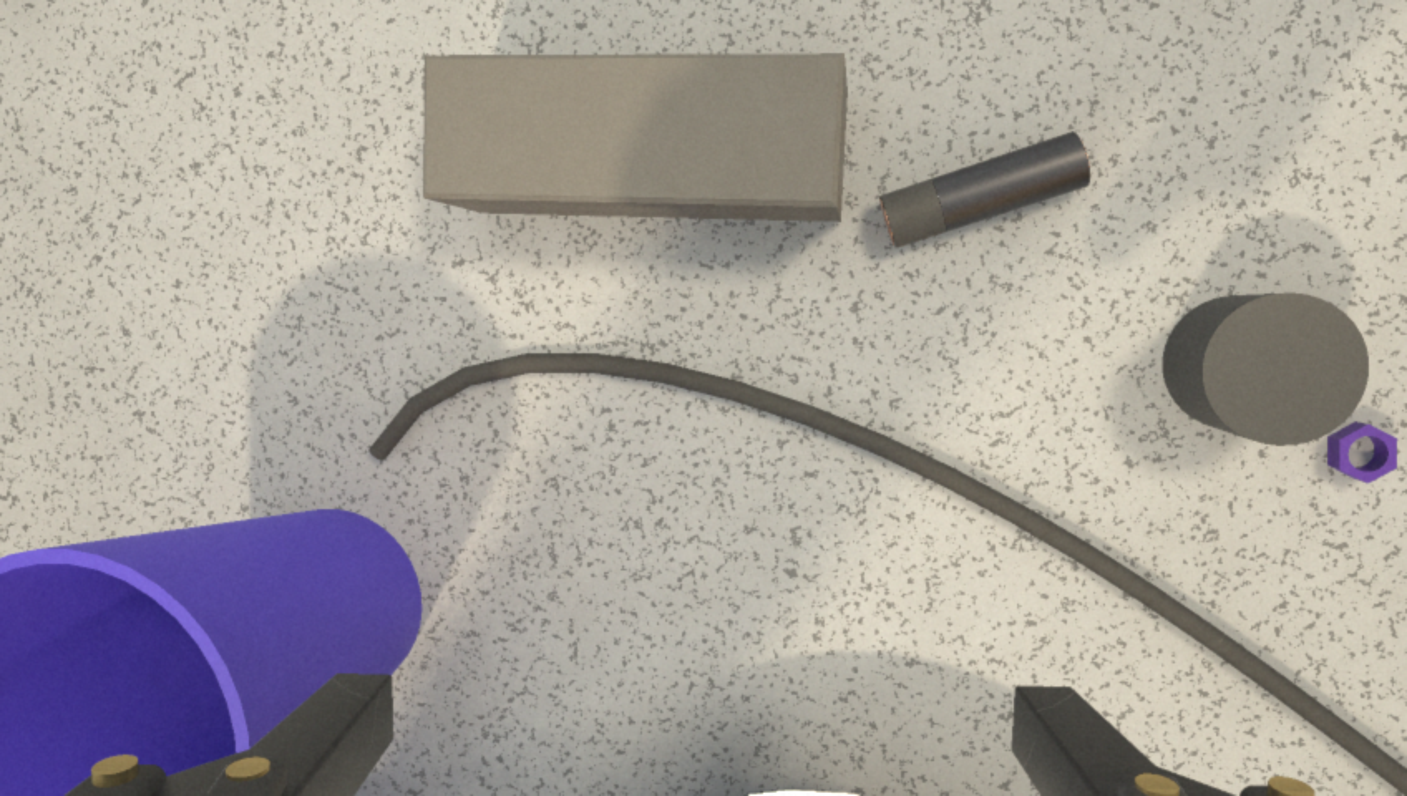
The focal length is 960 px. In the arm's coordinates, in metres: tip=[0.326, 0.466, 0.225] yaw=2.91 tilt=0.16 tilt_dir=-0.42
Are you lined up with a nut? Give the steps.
Nut: at (1377, 461)
Where the gripper would land: (779, 525)
Offset right in the image ≈ 0.148 m
Offset up in the image ≈ 0.025 m
Image right, in the arm's axes = (cos(yaw), sin(yaw)) = (cos(2.91), sin(2.91)) = (-0.973, 0.230)
Image up, in the arm's axes = (-sin(yaw), cos(yaw)) = (-0.230, -0.973)
Move = offset right × image right + offset up × image up = 0.148 × (-0.973, 0.230) + 0.025 × (-0.230, -0.973) = (-0.150, 0.010) m
Target = tip + move = (0.326, 0.466) + (-0.150, 0.010) = (0.176, 0.476) m
Distance to move = √((-0.150)² + 0.010²) = 0.150 m
Lined up (within 0.02 m)? 0.150 ≥ 0.02, so no
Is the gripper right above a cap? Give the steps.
Cap: at (1266, 367)
Where the gripper would land: (779, 525)
Offset right in the image ≈ 0.111 m
Offset up in the image ≈ 0.049 m
Image right, in the arm's axes = (cos(yaw), sin(yaw)) = (cos(2.91), sin(2.91)) = (-0.973, 0.230)
Image up, in the arm's axes = (-sin(yaw), cos(yaw)) = (-0.230, -0.973)
Move = offset right × image right + offset up × image up = 0.111 × (-0.973, 0.230) + 0.049 × (-0.230, -0.973) = (-0.119, -0.022) m
Target = tip + move = (0.326, 0.466) + (-0.119, -0.022) = (0.207, 0.444) m
Distance to move = √((-0.119)² + (-0.022)²) = 0.121 m
Lined up (within 0.02 m)? 0.121 ≥ 0.02, so no
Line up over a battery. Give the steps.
Battery: at (986, 189)
Where the gripper would land: (779, 525)
Offset right in the image ≈ 0.051 m
Offset up in the image ≈ 0.090 m
Image right, in the arm's axes = (cos(yaw), sin(yaw)) = (cos(2.91), sin(2.91)) = (-0.973, 0.230)
Image up, in the arm's axes = (-sin(yaw), cos(yaw)) = (-0.230, -0.973)
Move = offset right × image right + offset up × image up = 0.051 × (-0.973, 0.230) + 0.090 × (-0.230, -0.973) = (-0.070, -0.076) m
Target = tip + move = (0.326, 0.466) + (-0.070, -0.076) = (0.256, 0.390) m
Distance to move = √((-0.070)² + (-0.076)²) = 0.103 m
Lined up already (within 0.02 m)? 0.103 ≥ 0.02, so no
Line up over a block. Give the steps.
Block: at (637, 135)
Where the gripper would land: (779, 525)
Offset right in the image ≈ -0.032 m
Offset up in the image ≈ 0.100 m
Image right, in the arm's axes = (cos(yaw), sin(yaw)) = (cos(2.91), sin(2.91)) = (-0.973, 0.230)
Image up, in the arm's axes = (-sin(yaw), cos(yaw)) = (-0.230, -0.973)
Move = offset right × image right + offset up × image up = -0.032 × (-0.973, 0.230) + 0.100 × (-0.230, -0.973) = (0.008, -0.105) m
Target = tip + move = (0.326, 0.466) + (0.008, -0.105) = (0.334, 0.361) m
Distance to move = √(0.008² + (-0.105)²) = 0.105 m
Lined up already (within 0.02 m)? 0.105 ≥ 0.02, so no
